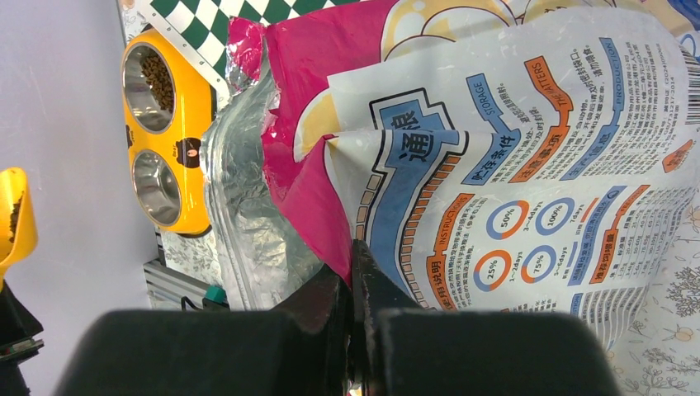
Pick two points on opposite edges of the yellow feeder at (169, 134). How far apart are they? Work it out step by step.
True span ≈ 31.9 cm
Endpoints: (167, 42), (172, 231)
Apparent span = sqrt((172 - 167)^2 + (231 - 42)^2) = 189 px
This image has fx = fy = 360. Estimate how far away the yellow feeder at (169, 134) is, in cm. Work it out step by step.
Depth = focal length * true span / apparent span = 360 * 31.9 / 189 = 60.8 cm
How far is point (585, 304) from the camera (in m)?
0.234
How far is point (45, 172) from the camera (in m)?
0.634
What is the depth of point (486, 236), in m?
0.187
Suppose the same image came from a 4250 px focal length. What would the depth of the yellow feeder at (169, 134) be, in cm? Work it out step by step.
Depth = focal length * true span / apparent span = 4250 * 31.9 / 189 = 717.3 cm
